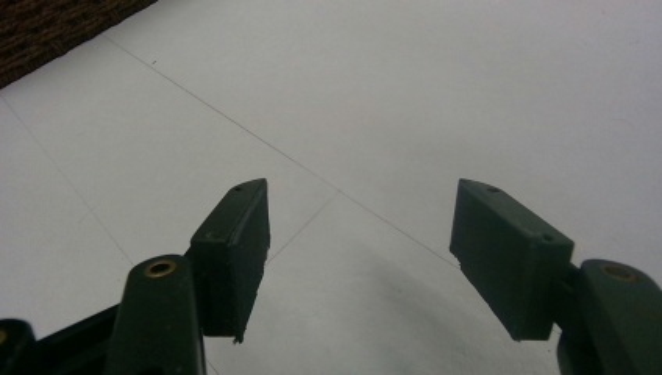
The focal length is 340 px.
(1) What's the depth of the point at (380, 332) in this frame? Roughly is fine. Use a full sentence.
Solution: The depth of the point at (380, 332) is 5 inches.
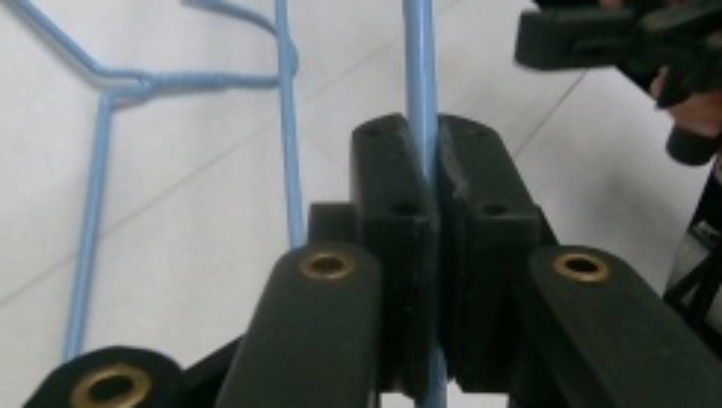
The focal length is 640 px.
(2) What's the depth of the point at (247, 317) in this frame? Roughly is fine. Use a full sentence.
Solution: The depth of the point at (247, 317) is 9 inches.
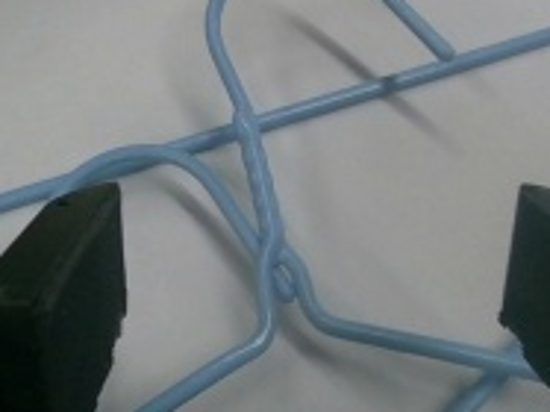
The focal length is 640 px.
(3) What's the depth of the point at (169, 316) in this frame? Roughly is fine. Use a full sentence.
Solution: The depth of the point at (169, 316) is 6 inches.
